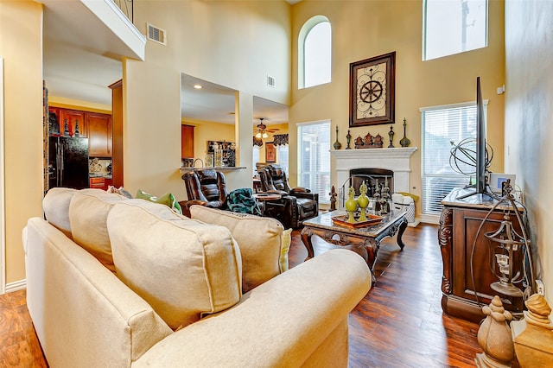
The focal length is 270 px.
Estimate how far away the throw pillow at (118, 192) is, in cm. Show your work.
Edges: (106, 190), (133, 197)
Physical size ≈ 23.1 cm
Size in pixels = √((133 - 106)² + (197 - 190)²) = 28 px
Depth = focal length × physical size / size in pixels = 270 × 23.1 / 28 = 222.8 cm
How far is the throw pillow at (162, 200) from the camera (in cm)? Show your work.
Edges: (136, 193), (181, 210)
Physical size ≈ 34.0 cm
Size in pixels = √((181 - 136)² + (210 - 193)²) = 48 px
Depth = focal length × physical size / size in pixels = 270 × 34.0 / 48 = 191.2 cm
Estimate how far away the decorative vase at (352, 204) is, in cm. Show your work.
Edges: (351, 186), (351, 223)
Physical size ≈ 38.6 cm
Size in pixels = 223 - 186 = 37 px
Depth = focal length × physical size / size in pixels = 270 × 38.6 / 37 = 281.7 cm
